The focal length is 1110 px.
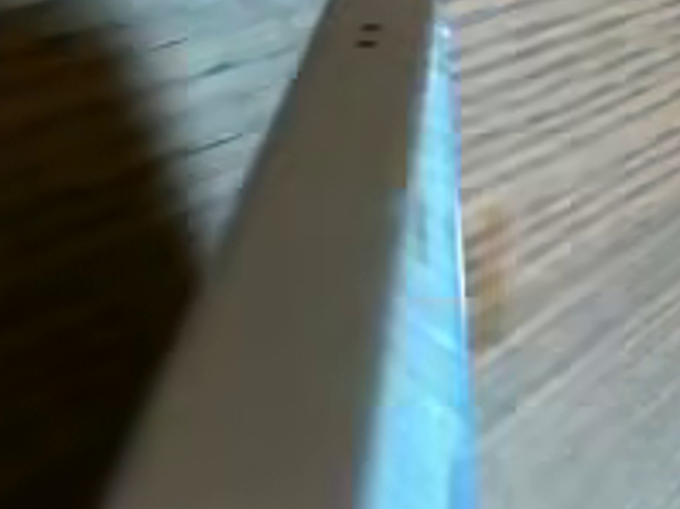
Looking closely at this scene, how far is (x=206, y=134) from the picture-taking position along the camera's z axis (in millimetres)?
96

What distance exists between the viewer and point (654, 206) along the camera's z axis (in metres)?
0.16

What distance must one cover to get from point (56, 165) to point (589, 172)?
3.18 inches

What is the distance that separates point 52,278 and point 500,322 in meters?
0.06

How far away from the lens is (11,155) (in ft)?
0.27

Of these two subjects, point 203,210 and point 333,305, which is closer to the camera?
point 333,305

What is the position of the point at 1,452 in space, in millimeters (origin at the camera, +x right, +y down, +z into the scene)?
(-26, 15, 85)

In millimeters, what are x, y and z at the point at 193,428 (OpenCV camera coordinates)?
(-7, 8, 51)

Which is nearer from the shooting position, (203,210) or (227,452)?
(227,452)

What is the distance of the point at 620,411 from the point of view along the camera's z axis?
16.2cm

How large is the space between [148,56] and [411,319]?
4.0cm

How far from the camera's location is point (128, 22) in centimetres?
8.8

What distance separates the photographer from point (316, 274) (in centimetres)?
5.9

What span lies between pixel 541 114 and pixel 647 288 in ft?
0.14

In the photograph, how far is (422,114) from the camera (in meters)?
0.07

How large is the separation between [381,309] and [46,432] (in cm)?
4.2

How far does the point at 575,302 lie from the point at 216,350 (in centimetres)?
10.0

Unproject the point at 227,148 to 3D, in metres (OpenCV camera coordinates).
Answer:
(-0.010, -0.009, 0.098)

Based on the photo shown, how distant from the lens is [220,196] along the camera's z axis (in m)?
0.10

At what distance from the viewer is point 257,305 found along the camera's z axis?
58 mm
